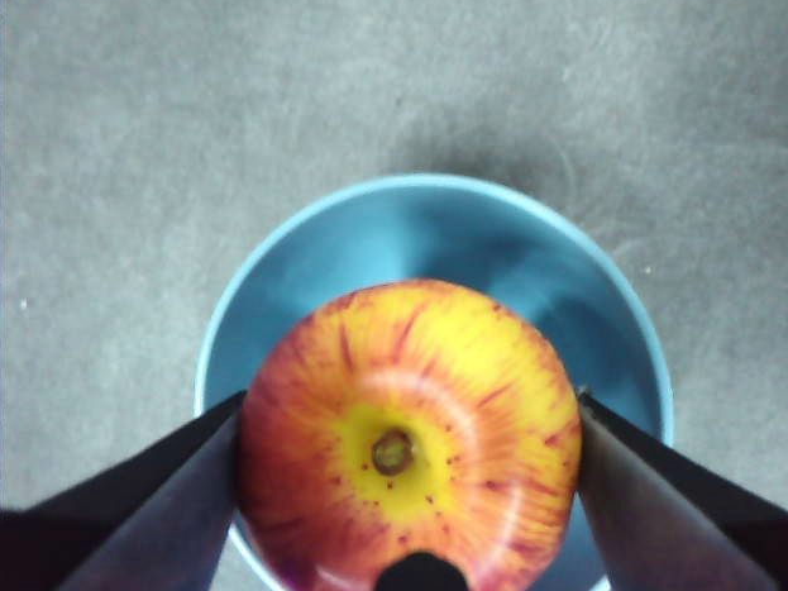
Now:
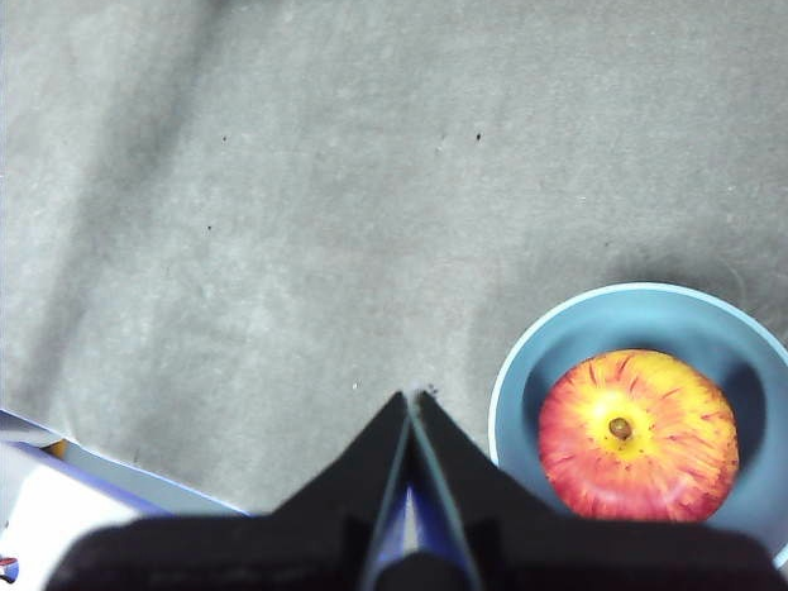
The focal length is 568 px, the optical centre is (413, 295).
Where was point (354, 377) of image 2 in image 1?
[22, 292]
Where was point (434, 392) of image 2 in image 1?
[147, 316]
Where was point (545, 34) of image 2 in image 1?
out of view
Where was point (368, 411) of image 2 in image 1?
[48, 342]
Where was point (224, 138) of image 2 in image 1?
out of view
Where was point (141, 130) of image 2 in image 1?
out of view
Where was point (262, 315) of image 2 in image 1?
out of view
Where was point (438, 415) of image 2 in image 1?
on the gripper
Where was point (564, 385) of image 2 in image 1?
[309, 341]
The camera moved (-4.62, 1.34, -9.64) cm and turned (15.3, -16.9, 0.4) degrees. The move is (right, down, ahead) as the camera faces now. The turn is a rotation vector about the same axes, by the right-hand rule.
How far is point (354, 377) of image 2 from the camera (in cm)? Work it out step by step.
Match in image 1: (22, 292)
Lens distortion: small
With the camera's turn undone = (22, 292) rotated by (-15.3, 16.9, -0.4) degrees = (225, 440)
Disparity in x = 225 - 354 = -129 px
Pixels from centre = 225 - 413 = -188 px
Depth = (focal length * move right - pixels from centre * move ahead) / disparity = (568 * (-4.62) - (-188) * (-9.64)) / (-129) = (-2624.16 - 1812.32) / (-129) = -4436.48 / (-129) = 34.4 cm
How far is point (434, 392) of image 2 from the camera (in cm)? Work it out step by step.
Match in image 1: (147, 316)
Lens distortion: small
With the camera's turn undone = (147, 316) rotated by (-15.3, 16.9, -0.4) degrees = (325, 467)
Disparity in x = 325 - 434 = -109 px
Pixels from centre = 325 - 413 = -88 px
Depth = (focal length * move right - pixels from centre * move ahead) / disparity = (568 * (-4.62) - (-88) * (-9.64)) / (-109) = (-2624.16 - 848.32) / (-109) = -3472.48 / (-109) = 31.9 cm
